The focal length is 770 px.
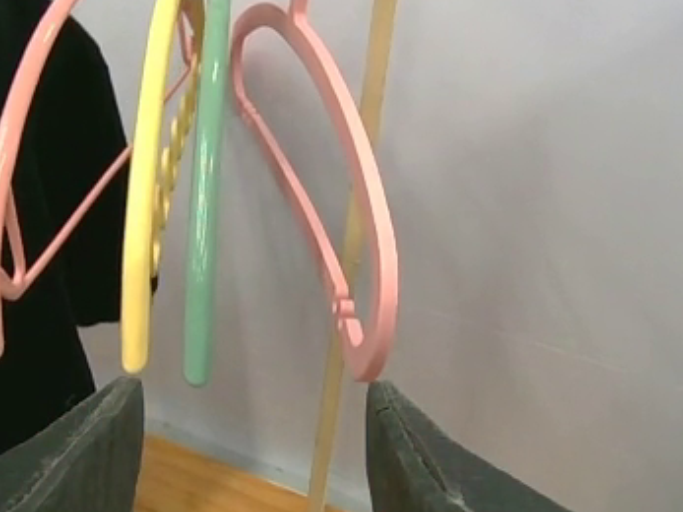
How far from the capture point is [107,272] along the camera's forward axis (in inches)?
23.42

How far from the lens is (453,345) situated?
69.3cm

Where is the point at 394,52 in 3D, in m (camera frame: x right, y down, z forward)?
(0.041, -0.159, 0.613)

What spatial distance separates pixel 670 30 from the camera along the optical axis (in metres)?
0.540

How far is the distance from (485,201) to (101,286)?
315 mm

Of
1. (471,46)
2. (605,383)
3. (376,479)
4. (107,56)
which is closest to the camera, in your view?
(376,479)

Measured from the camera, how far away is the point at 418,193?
0.650m

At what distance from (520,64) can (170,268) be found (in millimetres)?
395

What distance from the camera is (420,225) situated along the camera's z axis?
0.661 metres

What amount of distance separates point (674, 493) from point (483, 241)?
10.91 inches

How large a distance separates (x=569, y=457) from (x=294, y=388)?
10.69 inches

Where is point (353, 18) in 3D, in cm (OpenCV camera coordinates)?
(0.8, -18.7, 61.9)

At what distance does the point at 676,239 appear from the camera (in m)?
0.589

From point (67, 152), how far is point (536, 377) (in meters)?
0.431

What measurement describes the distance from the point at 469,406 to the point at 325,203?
9.03 inches

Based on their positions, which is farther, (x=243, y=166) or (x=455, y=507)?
(x=243, y=166)

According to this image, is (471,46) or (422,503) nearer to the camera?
(422,503)

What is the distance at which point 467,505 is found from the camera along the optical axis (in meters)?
0.086

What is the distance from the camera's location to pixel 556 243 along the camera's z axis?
62.4 cm

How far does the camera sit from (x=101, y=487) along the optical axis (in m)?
0.112

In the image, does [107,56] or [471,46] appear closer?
[471,46]

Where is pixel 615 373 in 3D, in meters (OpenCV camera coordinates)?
(0.226, 0.098, 0.647)

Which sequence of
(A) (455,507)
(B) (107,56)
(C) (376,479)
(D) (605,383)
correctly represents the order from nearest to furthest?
1. (A) (455,507)
2. (C) (376,479)
3. (D) (605,383)
4. (B) (107,56)
